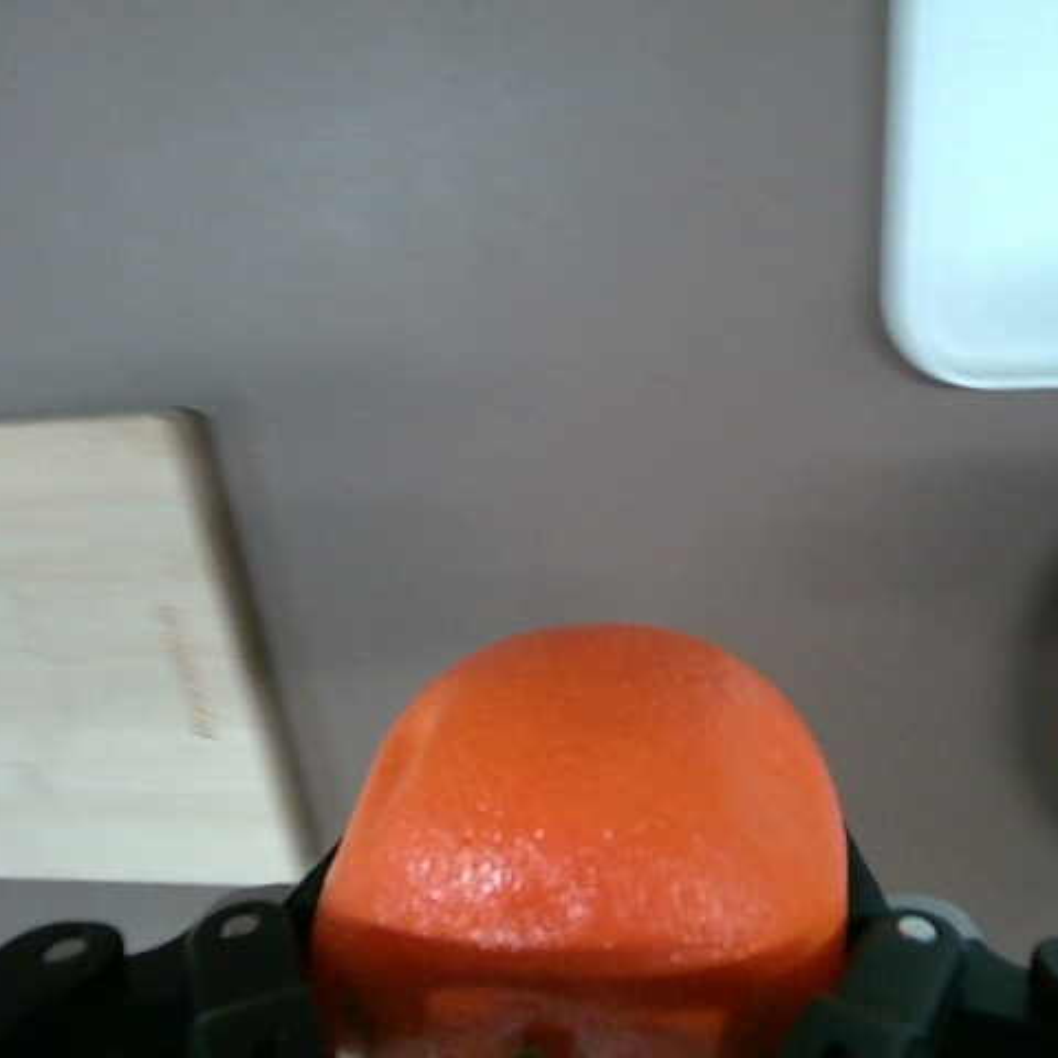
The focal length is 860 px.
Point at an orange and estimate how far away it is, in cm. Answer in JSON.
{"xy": [591, 860], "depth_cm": 10.0}
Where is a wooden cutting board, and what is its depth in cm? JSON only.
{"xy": [115, 743], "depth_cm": 40.8}
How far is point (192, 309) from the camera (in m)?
0.344
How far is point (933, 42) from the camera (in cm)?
27.8
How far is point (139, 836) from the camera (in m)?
0.428
